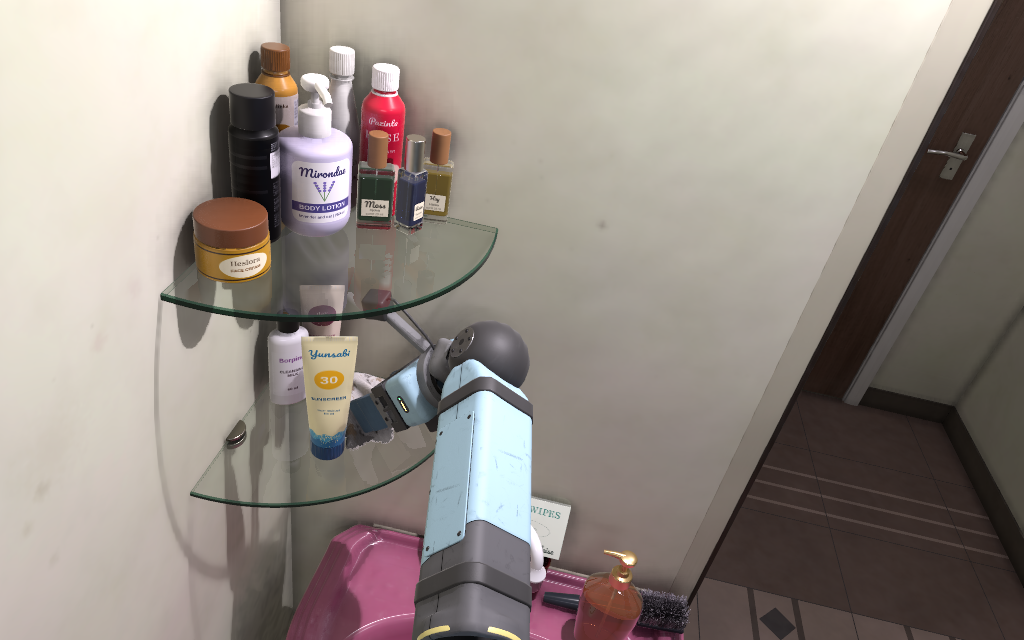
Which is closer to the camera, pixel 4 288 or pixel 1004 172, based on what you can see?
pixel 4 288

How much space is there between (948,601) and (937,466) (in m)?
0.626

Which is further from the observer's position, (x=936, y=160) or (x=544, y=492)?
(x=936, y=160)

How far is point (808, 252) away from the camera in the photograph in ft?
2.278

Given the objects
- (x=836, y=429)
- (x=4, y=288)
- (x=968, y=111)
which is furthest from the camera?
(x=836, y=429)

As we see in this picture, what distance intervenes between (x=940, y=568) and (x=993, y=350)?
2.877 ft

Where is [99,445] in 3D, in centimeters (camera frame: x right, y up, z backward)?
(-30.0, -9.1, -52.3)

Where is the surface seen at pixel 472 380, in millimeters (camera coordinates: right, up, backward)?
(-34, -52, -619)

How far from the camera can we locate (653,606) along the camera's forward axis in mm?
956

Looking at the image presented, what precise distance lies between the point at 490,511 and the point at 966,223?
241.1 cm

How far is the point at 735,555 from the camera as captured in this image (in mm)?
2100

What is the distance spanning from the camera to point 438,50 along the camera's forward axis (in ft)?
2.119

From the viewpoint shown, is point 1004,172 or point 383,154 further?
point 1004,172

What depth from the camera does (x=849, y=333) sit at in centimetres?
264.6

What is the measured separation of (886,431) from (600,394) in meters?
2.299

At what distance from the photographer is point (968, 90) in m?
2.137

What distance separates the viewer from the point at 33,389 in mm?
439

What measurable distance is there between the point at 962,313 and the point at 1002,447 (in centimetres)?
47.1

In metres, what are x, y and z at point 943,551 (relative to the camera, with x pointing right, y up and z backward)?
(1.349, -0.724, -2.246)

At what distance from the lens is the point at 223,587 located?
0.840m

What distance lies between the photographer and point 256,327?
0.761 metres

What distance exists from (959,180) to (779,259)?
6.555ft

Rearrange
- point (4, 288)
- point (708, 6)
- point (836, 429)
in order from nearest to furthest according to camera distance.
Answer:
point (4, 288) < point (708, 6) < point (836, 429)
